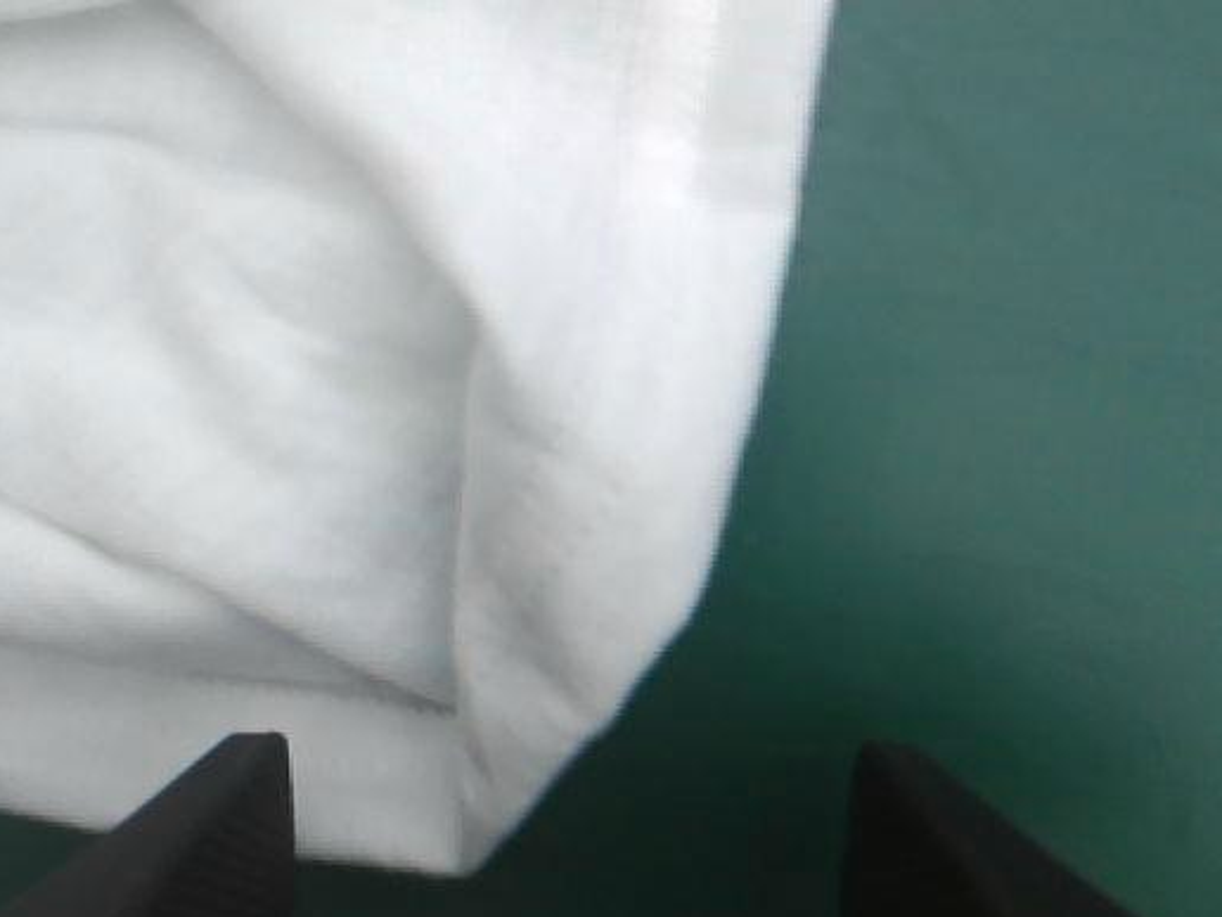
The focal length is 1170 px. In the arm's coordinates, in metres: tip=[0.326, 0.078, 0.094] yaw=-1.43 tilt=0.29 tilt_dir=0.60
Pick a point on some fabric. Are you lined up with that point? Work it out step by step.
Fabric: at (283, 356)
Going straight down, the gripper lands at: (585, 776)
Gap right in the image ≈ -0.034 m
Gap up in the image ≈ 0.048 m
Image right, in the arm's axes = (cos(yaw), sin(yaw)) = (cos(-1.43), sin(-1.43)) = (0.140, -0.990)
Image up, in the arm's axes = (-sin(yaw), cos(yaw)) = (0.990, 0.140)
Move = gap right · image right + gap up · image up = -0.034 · (0.140, -0.990) + 0.048 · (0.990, 0.140) = (0.043, 0.040) m
Target = tip + move = (0.326, 0.078) + (0.043, 0.040) = (0.369, 0.118) m
Distance to move = √(0.043² + 0.040²) = 0.059 m
Lined up (within 0.02 m)? 0.059 ≥ 0.02, so no
